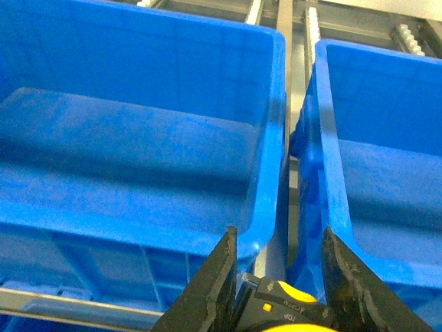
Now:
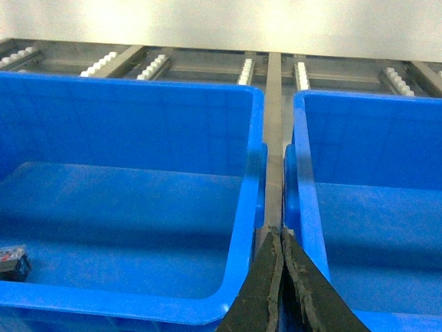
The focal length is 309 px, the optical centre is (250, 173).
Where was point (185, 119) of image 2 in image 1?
[198, 57]
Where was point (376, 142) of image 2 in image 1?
[388, 101]
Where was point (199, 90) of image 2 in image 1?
[217, 27]
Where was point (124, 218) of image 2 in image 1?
[129, 155]
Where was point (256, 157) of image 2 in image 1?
[278, 105]
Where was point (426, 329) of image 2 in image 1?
[436, 277]
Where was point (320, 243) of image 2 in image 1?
[342, 194]
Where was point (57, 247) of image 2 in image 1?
[63, 177]
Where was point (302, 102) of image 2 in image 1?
[324, 52]
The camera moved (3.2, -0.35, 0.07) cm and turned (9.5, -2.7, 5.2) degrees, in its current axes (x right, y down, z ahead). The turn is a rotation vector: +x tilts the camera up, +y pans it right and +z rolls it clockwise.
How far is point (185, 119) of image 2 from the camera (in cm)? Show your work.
Match in image 1: (198, 57)
Lens distortion: small
With the camera's turn undone = (198, 57) rotated by (-9.5, 2.7, -5.2) degrees = (207, 117)
Parallax in x = 207 − 185 = 22 px
Pixels from centre = 207 − 250 = -43 px
Depth = (focal length × move right − pixels from centre × move ahead) / parallax = (309 × 3.2 − (-43) × 0.07) / 22 = (988.8 − (-3.01)) / 22 = 991.81 / 22 = 45.1 cm
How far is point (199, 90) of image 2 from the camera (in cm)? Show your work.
Match in image 1: (217, 27)
Lens distortion: small
With the camera's turn undone = (217, 27) rotated by (-9.5, 2.7, -5.2) degrees = (223, 89)
Parallax in x = 223 − 199 = 24 px
Pixels from centre = 223 − 250 = -27 px
Depth = (focal length × move right − pixels from centre × move ahead) / parallax = (309 × 3.2 − (-27) × 0.07) / 24 = (988.8 − (-1.89)) / 24 = 990.69 / 24 = 41.3 cm
